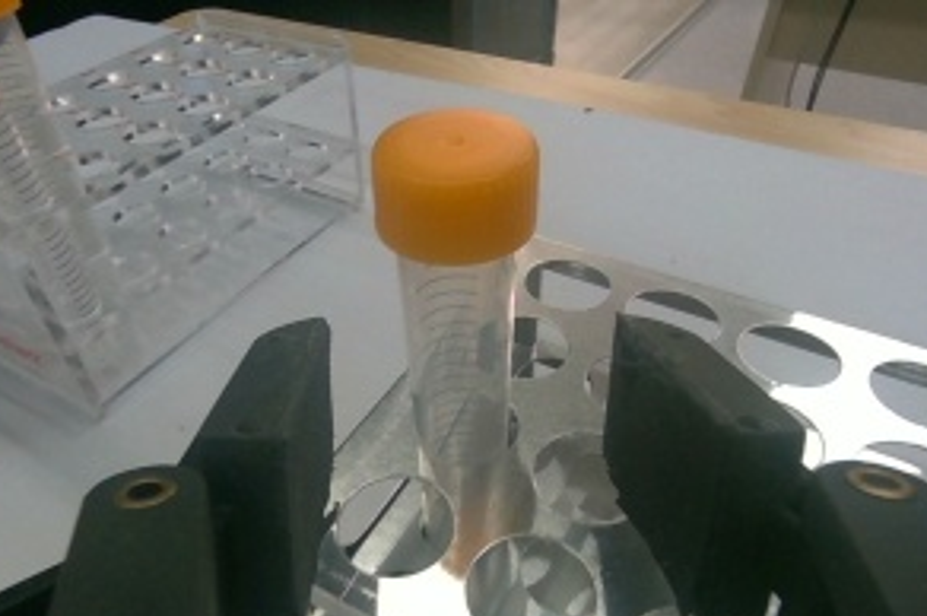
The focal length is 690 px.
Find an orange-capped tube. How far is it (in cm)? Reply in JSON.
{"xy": [458, 154], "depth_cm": 8.2}
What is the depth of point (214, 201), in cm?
24.8
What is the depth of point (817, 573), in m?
0.07
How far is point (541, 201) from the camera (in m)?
0.31
